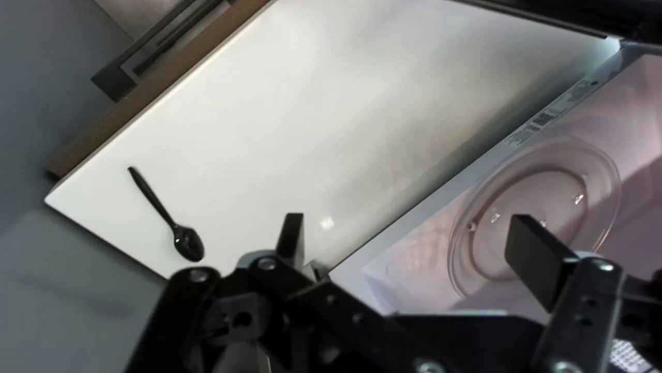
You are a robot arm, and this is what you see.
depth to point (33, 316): 0.43 m
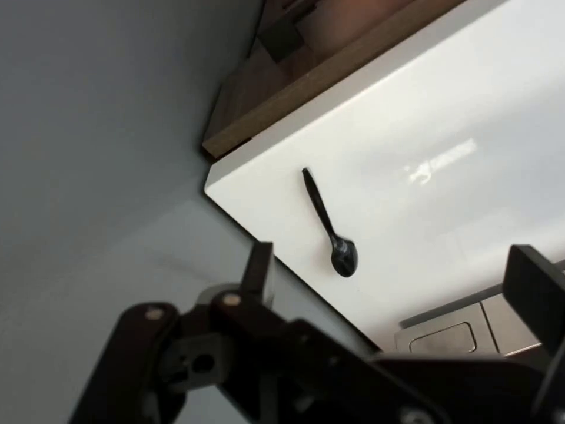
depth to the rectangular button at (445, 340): 0.42 m
